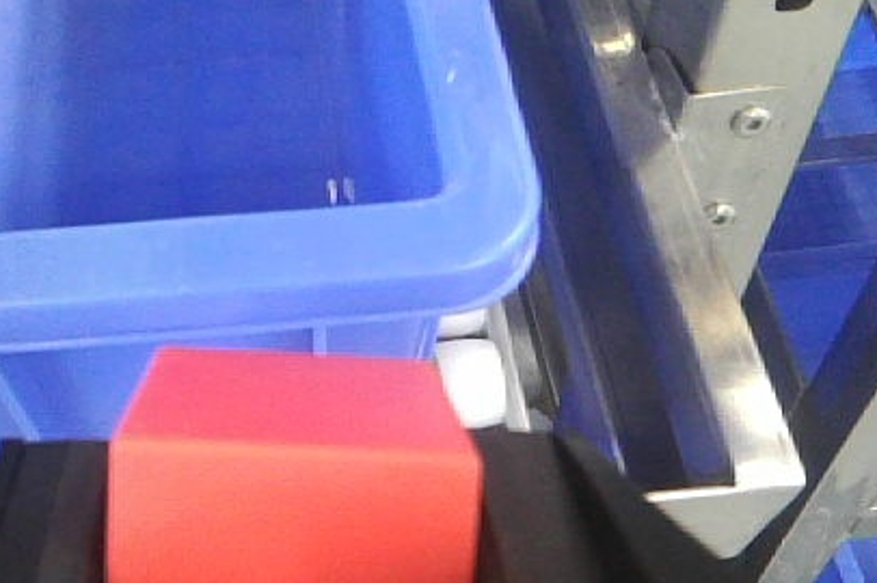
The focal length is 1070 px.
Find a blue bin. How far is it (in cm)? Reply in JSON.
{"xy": [29, 61], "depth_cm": 44.9}
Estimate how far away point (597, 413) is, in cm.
40.4
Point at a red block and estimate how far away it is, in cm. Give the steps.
Location: (297, 493)
Edges: (109, 559), (471, 573)
Apparent size = √((471 - 109)² + (573 - 559)²) = 362 px
Physical size ≈ 3.2 cm
Depth = focal length × physical size / apparent size = 1070 × 3.2 / 362 = 9.5 cm
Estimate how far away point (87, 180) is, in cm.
41.3
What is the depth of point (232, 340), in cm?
22.1
